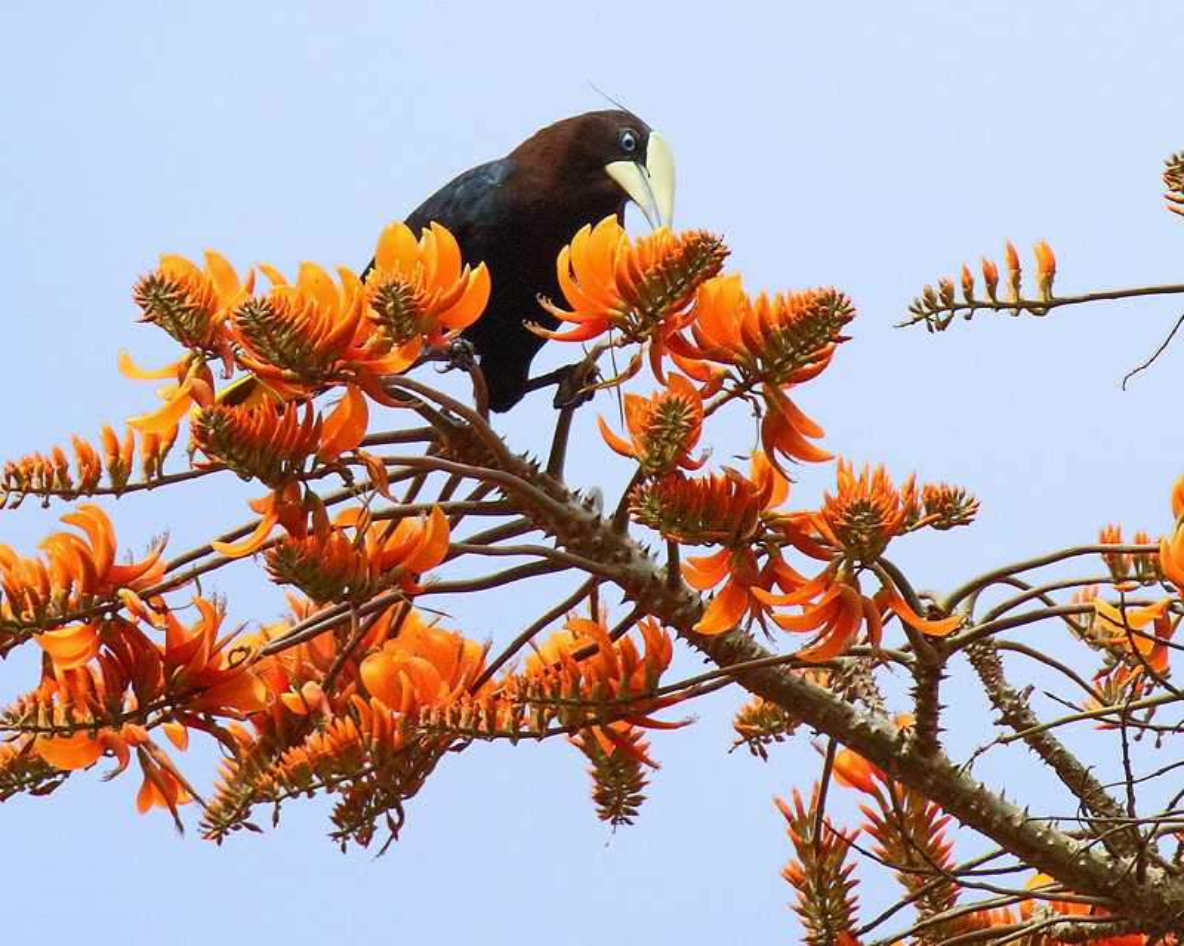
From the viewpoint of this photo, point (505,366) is 1.24 metres away.
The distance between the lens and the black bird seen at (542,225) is 1.23 metres.
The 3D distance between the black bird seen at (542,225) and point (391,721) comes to 0.45 metres.
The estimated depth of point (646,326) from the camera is 0.79 metres.
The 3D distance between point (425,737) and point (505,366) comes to 0.43 metres.
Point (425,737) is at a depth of 0.85 metres.
